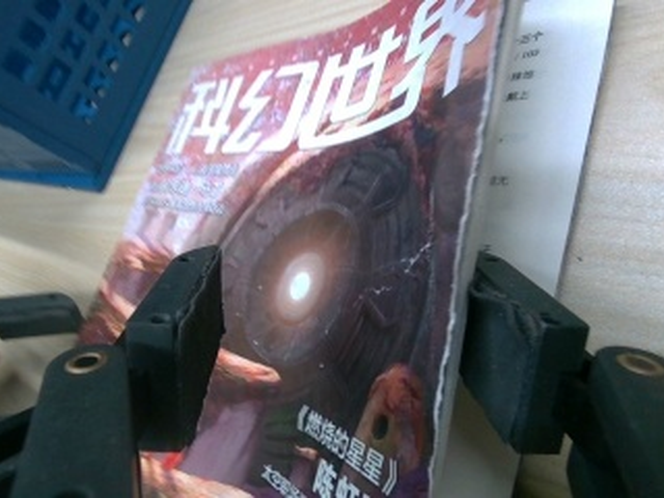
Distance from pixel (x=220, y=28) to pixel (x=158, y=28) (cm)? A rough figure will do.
5 centimetres

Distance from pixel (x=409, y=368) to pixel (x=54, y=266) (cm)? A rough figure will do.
23 centimetres

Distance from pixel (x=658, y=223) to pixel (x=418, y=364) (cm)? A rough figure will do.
6 centimetres

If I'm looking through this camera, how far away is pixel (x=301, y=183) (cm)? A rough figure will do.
16 centimetres

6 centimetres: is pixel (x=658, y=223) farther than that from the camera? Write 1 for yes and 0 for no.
1

